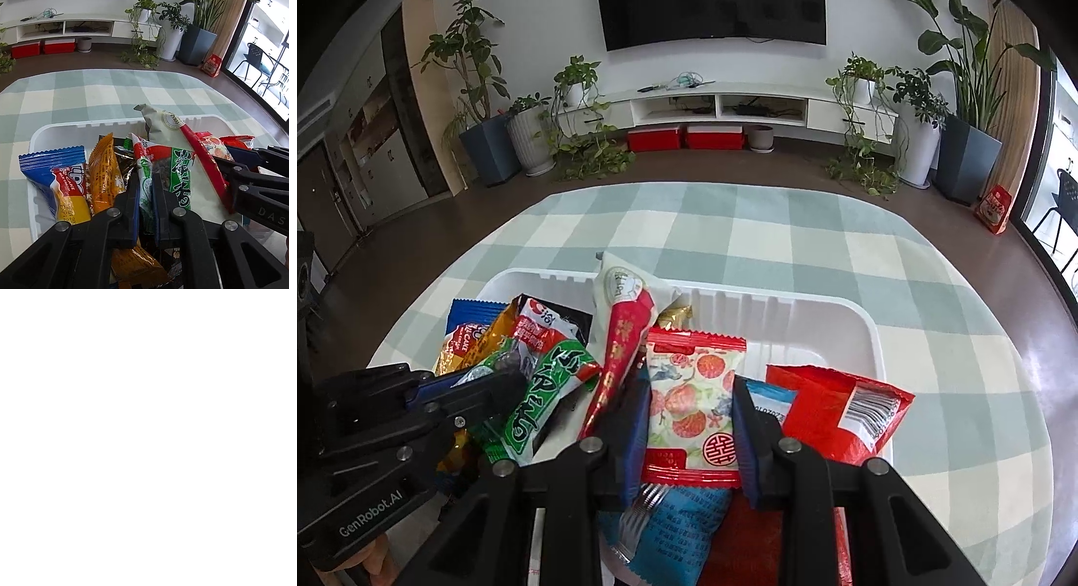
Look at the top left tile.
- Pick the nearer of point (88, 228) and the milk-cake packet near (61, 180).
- point (88, 228)
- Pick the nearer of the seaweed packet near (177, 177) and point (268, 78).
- the seaweed packet near (177, 177)
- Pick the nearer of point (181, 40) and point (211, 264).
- point (211, 264)
